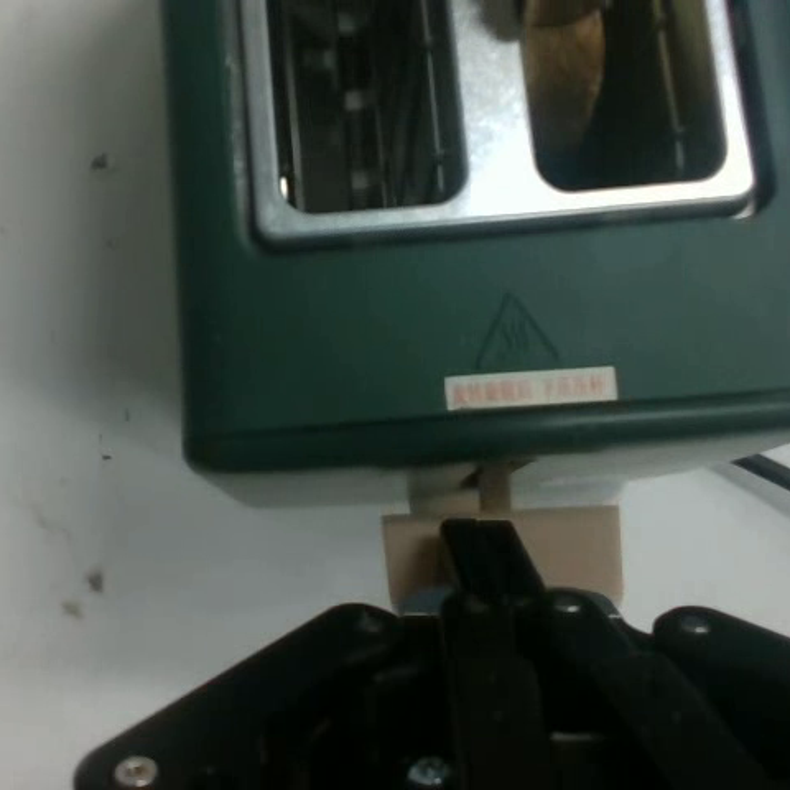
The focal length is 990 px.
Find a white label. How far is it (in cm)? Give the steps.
Pixel: (588, 385)
Edge pixels: (446, 394), (615, 384)
Size in the image = sqrt((615 - 446)^2 + (394 - 384)^2) = 169 px
Real size ≈ 3.1 cm
Distance from the camera = focal length * real size / size in the image = 990 * 3.1 / 169 = 18.2 cm
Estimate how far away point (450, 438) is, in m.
0.187
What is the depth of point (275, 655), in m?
0.128
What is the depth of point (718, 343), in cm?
18.7
